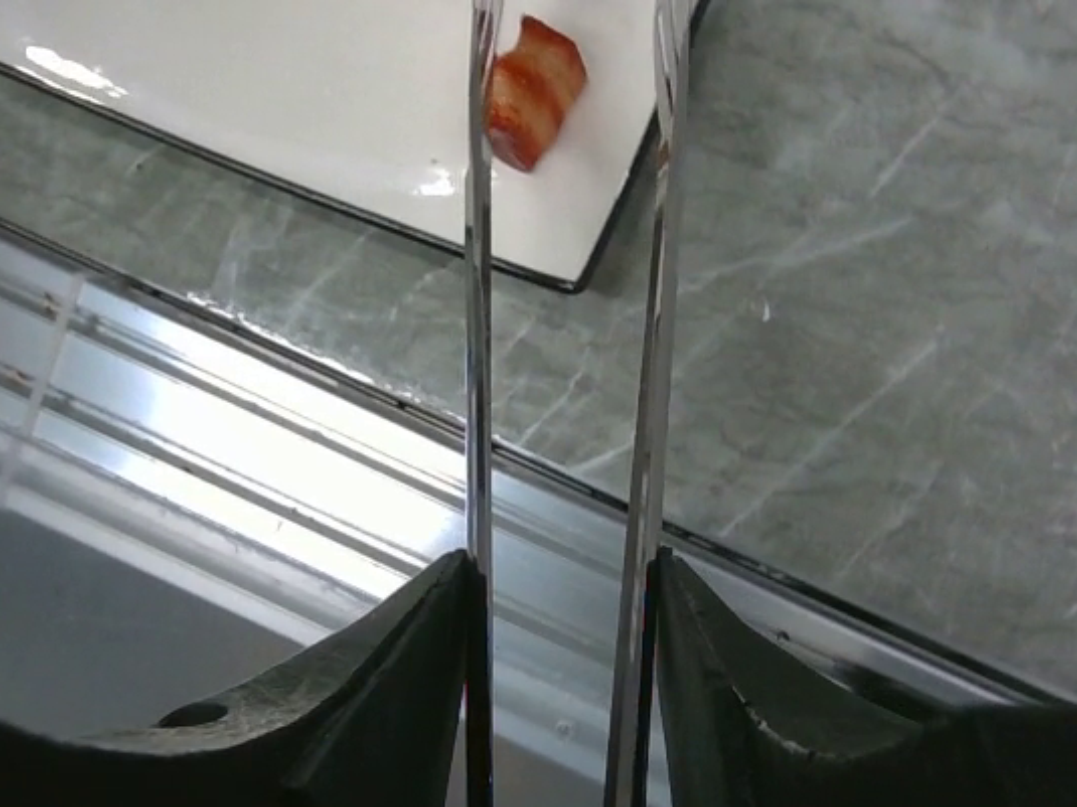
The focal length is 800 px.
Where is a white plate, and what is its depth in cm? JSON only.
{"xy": [335, 99], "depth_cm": 24.5}
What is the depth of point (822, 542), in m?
0.265
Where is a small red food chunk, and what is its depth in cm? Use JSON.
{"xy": [540, 75], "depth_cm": 21.9}
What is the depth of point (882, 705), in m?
0.264
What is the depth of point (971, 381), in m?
0.254
